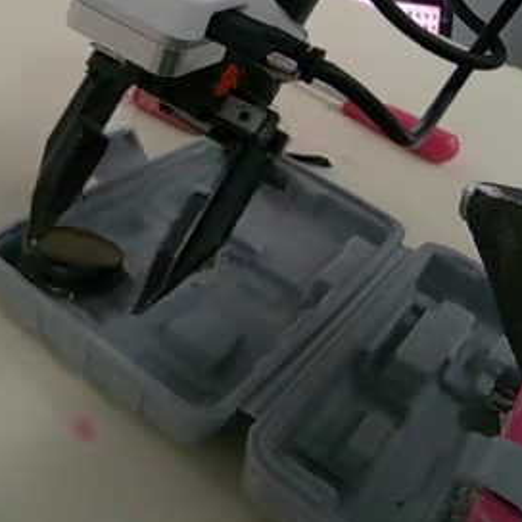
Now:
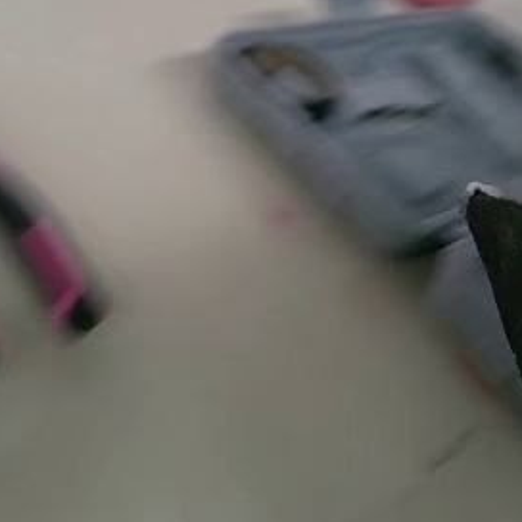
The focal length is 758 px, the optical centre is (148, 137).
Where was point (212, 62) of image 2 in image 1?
out of view
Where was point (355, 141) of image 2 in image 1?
[143, 315]
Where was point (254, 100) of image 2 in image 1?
[34, 302]
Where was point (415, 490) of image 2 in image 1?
out of view
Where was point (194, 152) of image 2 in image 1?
out of view
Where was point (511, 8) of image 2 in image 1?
hidden
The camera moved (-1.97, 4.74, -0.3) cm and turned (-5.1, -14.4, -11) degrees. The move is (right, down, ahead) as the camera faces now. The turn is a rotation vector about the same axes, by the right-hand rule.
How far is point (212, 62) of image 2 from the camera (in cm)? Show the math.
In image 1: out of view, so can't triangulate
Depth by eye: about 31.7 cm
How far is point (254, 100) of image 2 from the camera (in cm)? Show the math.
In image 1: (34, 302)
Lens distortion: small
With the camera's turn undone = (34, 302) rotated by (5.1, 14.4, 11) degrees = (203, 225)
Parallax in y = 225 - 100 = 125 px
Pixels from centre = 225 - 137 = 88 px
Depth = (focal length * move down - pixels from centre * move ahead) / parallax = (758 * 4.74 - 88 * (-0.3)) / 125 = (3592.92 - (-26.4)) / 125 = 3619.32 / 125 = 29.0 cm
